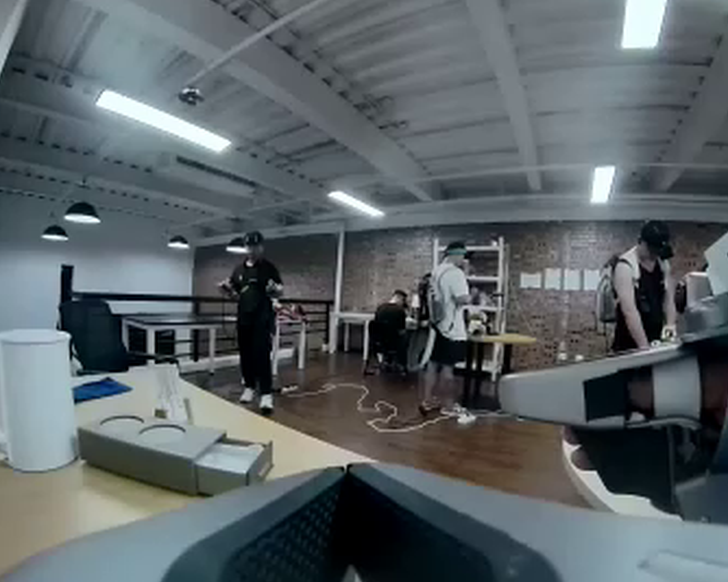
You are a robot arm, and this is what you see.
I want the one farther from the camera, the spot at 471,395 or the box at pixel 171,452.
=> the spot at 471,395
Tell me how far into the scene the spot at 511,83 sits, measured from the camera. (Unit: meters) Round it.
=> 2.2 m
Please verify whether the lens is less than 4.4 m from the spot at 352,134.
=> yes
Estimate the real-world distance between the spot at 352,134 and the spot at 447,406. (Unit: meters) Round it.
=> 2.9 m
